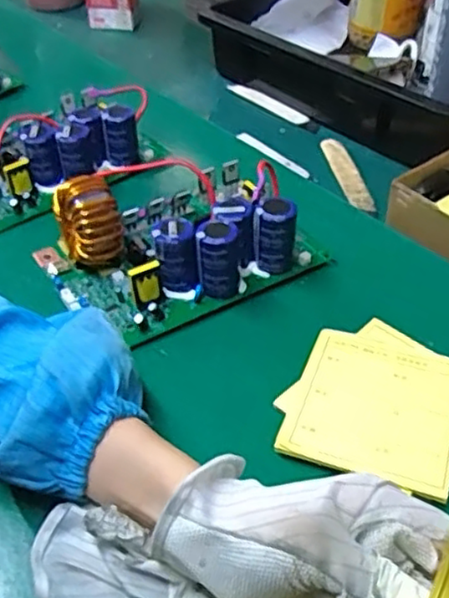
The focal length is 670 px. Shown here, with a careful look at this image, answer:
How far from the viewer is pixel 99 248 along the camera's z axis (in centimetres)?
48.9

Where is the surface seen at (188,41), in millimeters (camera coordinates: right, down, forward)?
(-50, -360, 925)

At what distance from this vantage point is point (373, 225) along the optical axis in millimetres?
544

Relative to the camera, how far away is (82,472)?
34.0 cm

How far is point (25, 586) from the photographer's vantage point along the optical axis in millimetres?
338

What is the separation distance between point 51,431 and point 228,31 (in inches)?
21.36

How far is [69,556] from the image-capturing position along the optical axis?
32.9 cm

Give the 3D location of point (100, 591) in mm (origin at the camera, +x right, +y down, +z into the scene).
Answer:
(-59, 138, 316)

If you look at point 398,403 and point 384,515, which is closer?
point 384,515

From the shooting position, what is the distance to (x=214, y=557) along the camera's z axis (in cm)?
28.8

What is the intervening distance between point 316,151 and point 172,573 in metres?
0.451

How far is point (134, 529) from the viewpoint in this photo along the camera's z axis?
0.316m

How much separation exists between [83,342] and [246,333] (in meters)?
0.149

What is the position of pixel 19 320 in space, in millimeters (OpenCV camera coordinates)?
(-120, 13, 389)

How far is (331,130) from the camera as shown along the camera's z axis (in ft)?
2.249

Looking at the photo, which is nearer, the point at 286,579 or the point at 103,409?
the point at 286,579

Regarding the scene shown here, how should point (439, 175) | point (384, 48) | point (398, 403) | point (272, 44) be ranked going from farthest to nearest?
point (384, 48), point (272, 44), point (439, 175), point (398, 403)

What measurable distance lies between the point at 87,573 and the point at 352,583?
0.135m

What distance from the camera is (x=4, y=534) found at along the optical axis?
0.355 meters

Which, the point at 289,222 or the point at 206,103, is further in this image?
the point at 206,103

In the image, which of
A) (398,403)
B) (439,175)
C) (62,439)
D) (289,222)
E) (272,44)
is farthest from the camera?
(272,44)

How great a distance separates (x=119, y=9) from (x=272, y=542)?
33.41 inches

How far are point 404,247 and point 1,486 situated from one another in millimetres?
338
